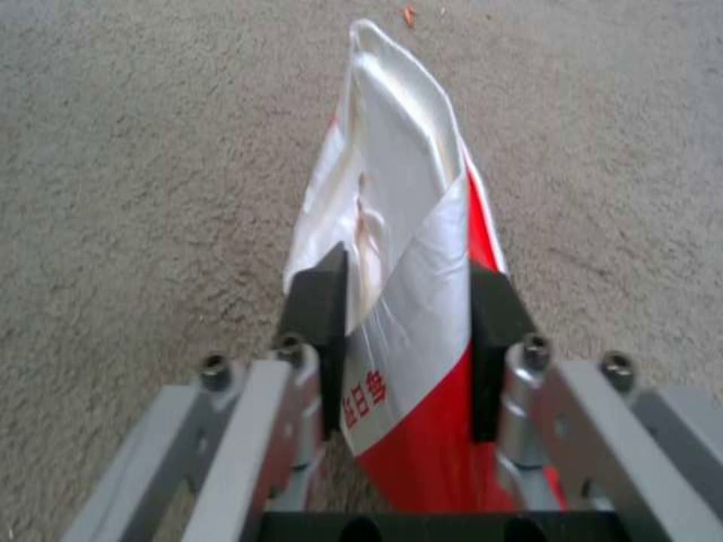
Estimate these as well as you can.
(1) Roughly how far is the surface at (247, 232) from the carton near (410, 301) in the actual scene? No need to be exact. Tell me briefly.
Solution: 0.10 metres
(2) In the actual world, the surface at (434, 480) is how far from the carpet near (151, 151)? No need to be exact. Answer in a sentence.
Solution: I'd say 0.18 metres.
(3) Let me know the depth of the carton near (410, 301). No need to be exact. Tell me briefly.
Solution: Approximately 0.10 metres.
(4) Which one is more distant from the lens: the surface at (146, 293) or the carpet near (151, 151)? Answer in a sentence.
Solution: The carpet near (151, 151) is further.
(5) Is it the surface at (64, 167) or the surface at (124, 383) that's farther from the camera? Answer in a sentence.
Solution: The surface at (64, 167) is the farther one.
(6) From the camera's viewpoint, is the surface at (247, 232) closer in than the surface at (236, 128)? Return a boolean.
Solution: true
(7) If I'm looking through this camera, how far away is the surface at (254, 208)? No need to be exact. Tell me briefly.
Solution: About 0.18 metres.
